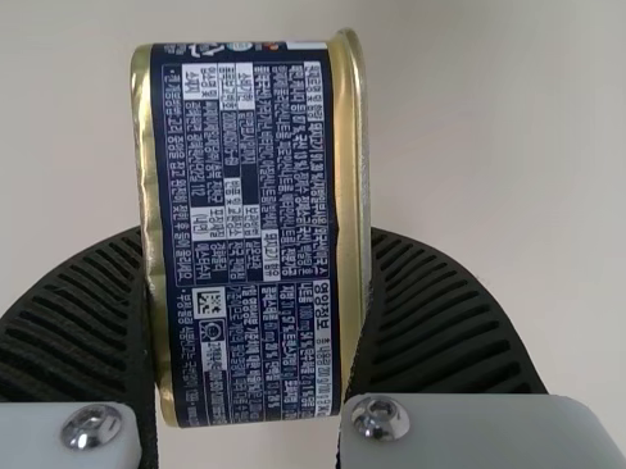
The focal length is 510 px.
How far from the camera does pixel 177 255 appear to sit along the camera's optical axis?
98 millimetres

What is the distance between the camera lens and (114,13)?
0.819 ft

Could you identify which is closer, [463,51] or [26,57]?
[26,57]

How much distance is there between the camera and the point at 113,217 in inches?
9.61

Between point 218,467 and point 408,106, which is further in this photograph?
point 408,106

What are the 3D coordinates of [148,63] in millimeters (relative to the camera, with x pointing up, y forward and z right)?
(32, 94, -31)

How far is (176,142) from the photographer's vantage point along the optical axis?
9.6 cm

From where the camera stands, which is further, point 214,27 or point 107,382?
point 214,27

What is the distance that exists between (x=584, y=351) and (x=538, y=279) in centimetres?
6.4

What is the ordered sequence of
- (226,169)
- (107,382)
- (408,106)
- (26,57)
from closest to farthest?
(107,382), (226,169), (26,57), (408,106)

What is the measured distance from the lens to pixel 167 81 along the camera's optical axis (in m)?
0.094

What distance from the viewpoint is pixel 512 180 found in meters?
0.336

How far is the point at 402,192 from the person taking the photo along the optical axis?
0.306m

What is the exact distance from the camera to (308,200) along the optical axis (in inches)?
3.94

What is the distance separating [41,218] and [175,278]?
0.170 m

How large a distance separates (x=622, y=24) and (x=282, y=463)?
39.2cm

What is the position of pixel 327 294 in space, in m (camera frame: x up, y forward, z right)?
(-0.012, 0.103, 0.003)

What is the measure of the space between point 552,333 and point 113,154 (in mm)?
295

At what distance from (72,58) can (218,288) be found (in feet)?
0.649

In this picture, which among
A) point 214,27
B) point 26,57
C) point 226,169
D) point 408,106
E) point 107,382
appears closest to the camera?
point 107,382

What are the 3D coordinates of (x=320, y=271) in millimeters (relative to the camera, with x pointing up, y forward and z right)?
(-7, 102, 1)

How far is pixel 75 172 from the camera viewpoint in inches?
9.41

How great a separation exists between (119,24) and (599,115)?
330 millimetres
